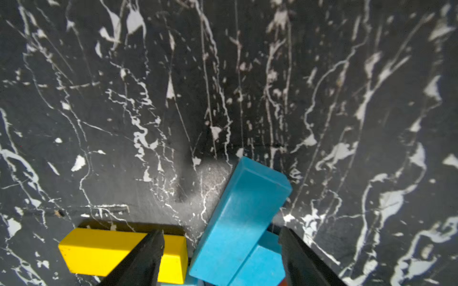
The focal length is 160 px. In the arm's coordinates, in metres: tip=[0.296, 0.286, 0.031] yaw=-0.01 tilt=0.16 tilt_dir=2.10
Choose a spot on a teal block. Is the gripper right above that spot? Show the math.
Teal block: at (237, 217)
Where the gripper would land: (224, 230)
Offset right in the image ≈ 0.008 m
Offset up in the image ≈ 0.009 m
Image right, in the arm's axes = (cos(yaw), sin(yaw)) = (cos(-0.01), sin(-0.01)) = (1.000, -0.010)
Image up, in the arm's axes = (-sin(yaw), cos(yaw)) = (0.010, 1.000)
Move = offset right × image right + offset up × image up = 0.008 × (1.000, -0.010) + 0.009 × (0.010, 1.000) = (0.008, 0.009) m
Target = tip + move = (0.296, 0.286) + (0.008, 0.009) = (0.304, 0.295) m
Length of the move = √(0.008² + 0.009²) = 0.012 m
Lined up (within 0.02 m)? 0.012 < 0.02, so yes
